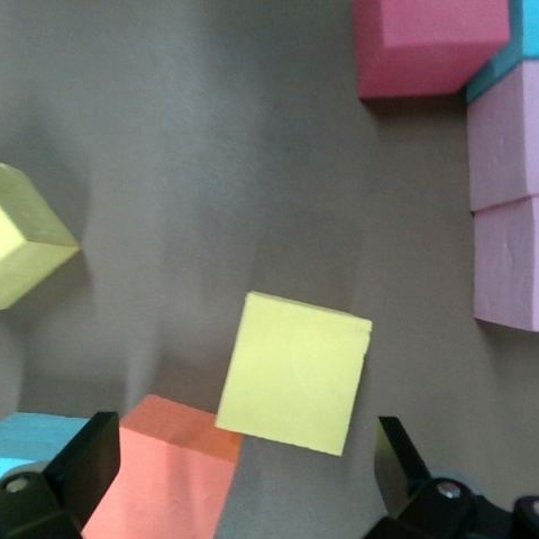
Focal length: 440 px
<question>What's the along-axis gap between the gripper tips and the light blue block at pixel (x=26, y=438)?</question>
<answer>roughly 54mm</answer>
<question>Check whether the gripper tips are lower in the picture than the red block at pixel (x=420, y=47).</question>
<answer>yes</answer>
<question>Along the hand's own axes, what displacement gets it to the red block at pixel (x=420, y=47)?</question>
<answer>right by 80mm / up by 167mm / forward by 58mm</answer>
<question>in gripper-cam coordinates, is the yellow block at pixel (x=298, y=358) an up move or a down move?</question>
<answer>up</answer>
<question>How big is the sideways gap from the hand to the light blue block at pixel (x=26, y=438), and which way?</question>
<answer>left by 117mm</answer>
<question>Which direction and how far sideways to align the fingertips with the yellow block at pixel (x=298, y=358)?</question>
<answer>right by 21mm</answer>
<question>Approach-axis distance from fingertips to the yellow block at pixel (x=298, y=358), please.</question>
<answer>roughly 37mm</answer>
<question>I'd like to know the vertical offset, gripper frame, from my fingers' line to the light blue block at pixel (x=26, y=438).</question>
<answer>down by 27mm</answer>
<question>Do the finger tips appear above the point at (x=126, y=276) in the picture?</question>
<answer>no</answer>
